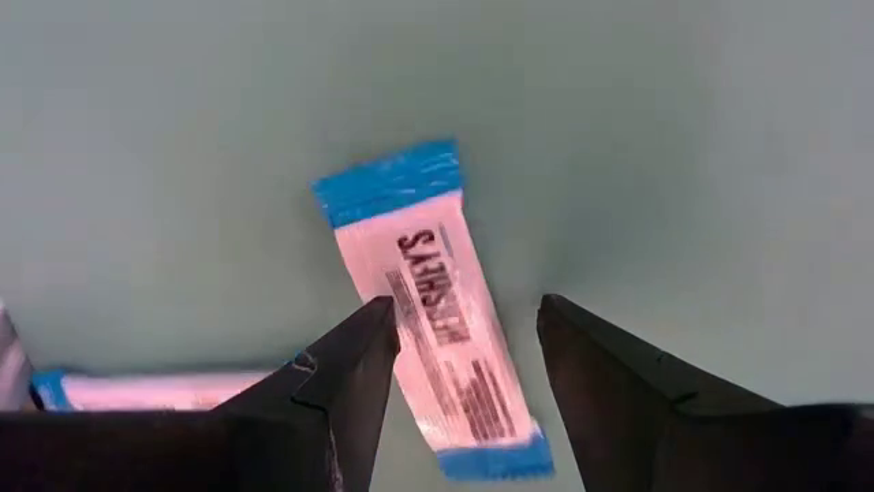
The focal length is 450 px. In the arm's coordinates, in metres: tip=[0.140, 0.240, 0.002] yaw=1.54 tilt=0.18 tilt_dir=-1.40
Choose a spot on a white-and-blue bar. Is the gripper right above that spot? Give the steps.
White-and-blue bar: at (430, 328)
Going straight down, the gripper lands at: (482, 301)
Offset right in the image ≈ -0.014 m
Offset up in the image ≈ -0.009 m
Image right, in the arm's axes = (cos(yaw), sin(yaw)) = (cos(1.54), sin(1.54)) = (0.031, 1.000)
Image up, in the arm's axes = (-sin(yaw), cos(yaw)) = (-1.000, 0.031)
Move = offset right × image right + offset up × image up = -0.014 × (0.031, 1.000) + (-0.009) × (-1.000, 0.031) = (0.009, -0.014) m
New position = tip + move = (0.140, 0.240) + (0.009, -0.014) = (0.149, 0.226) m
Distance to move = √(0.009² + (-0.014)²) = 0.017 m
Lined up (within 0.02 m)? 0.017 < 0.02, so yes
